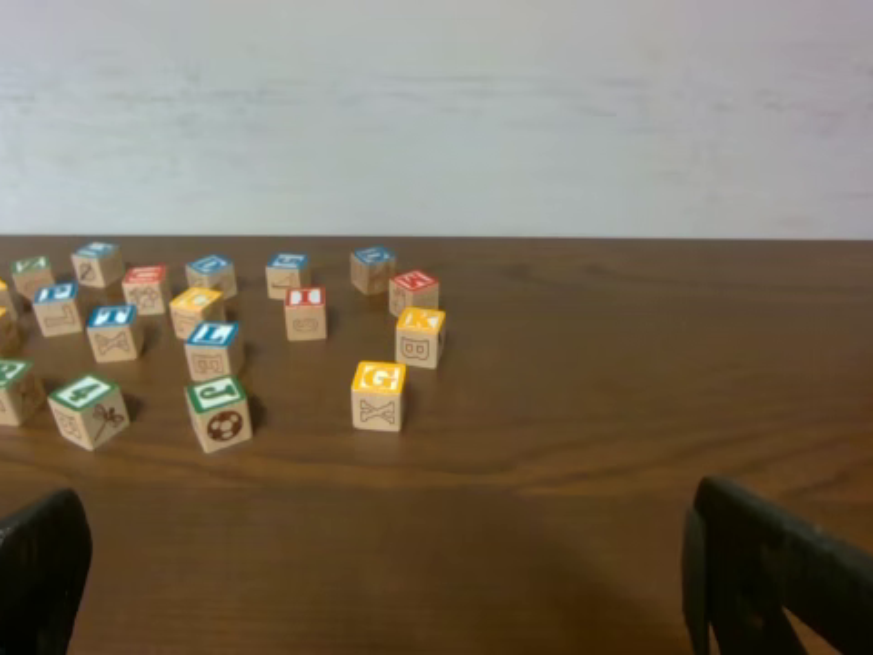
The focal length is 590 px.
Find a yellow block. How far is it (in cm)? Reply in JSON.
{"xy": [379, 393], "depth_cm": 34.7}
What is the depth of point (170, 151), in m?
0.589
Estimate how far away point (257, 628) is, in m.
0.254
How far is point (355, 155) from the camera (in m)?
0.583
